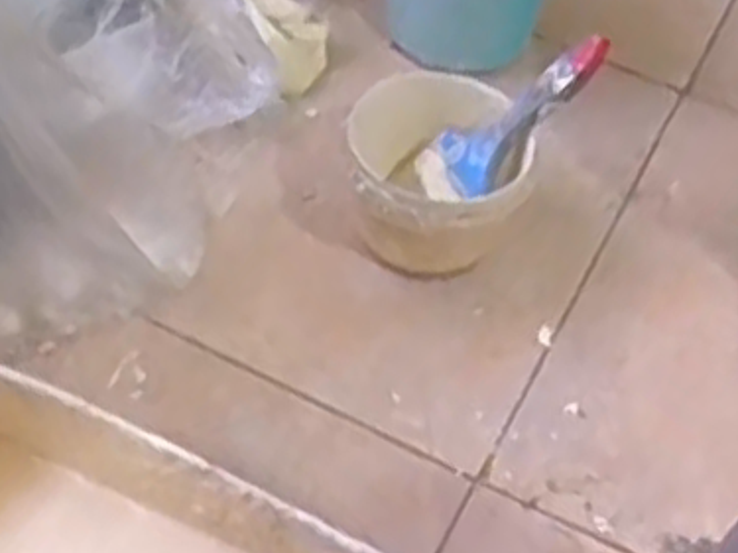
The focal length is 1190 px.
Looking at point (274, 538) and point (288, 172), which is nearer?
point (274, 538)

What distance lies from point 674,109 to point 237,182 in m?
0.34

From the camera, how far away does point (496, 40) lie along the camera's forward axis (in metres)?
0.89

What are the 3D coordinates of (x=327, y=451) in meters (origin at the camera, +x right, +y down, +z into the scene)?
(-0.024, 0.102, 0.688)

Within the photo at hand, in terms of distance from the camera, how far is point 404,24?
0.91m

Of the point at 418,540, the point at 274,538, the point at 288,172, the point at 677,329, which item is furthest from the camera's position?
the point at 288,172

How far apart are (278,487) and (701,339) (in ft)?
0.95

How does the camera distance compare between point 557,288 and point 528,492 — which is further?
point 557,288

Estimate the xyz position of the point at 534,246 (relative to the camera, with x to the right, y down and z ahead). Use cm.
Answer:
(11.2, -2.0, 80.3)

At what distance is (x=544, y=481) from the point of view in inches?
27.08

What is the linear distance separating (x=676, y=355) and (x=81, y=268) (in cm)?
37.4

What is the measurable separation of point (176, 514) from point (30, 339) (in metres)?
0.17

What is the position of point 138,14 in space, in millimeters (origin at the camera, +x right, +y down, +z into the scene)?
(-141, -160, 730)

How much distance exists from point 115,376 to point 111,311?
1.82 inches

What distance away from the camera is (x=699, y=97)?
3.013 feet

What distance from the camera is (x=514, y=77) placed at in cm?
92.4

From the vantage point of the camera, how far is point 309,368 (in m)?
0.72

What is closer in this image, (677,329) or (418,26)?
(677,329)

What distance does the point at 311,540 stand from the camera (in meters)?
0.59

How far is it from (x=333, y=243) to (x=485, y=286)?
10.5 cm

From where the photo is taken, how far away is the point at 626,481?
68.9 centimetres

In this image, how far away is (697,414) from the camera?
2.372 feet

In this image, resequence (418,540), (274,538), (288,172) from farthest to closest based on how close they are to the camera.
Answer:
1. (288,172)
2. (418,540)
3. (274,538)
